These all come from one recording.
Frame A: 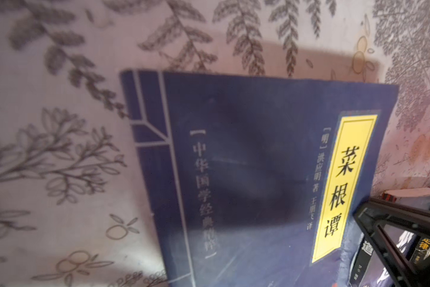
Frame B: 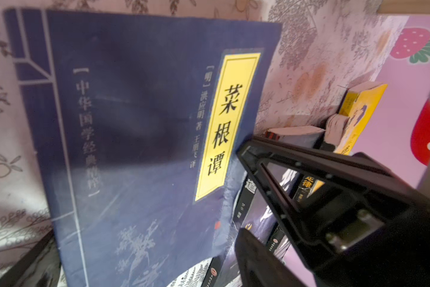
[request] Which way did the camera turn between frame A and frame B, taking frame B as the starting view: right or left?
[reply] left
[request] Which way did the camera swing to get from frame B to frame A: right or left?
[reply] left
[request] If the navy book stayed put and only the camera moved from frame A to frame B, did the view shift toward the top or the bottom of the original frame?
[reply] the bottom
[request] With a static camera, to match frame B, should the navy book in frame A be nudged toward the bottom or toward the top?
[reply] toward the top
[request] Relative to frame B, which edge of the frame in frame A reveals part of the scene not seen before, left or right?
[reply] left
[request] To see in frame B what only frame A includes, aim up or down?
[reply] up
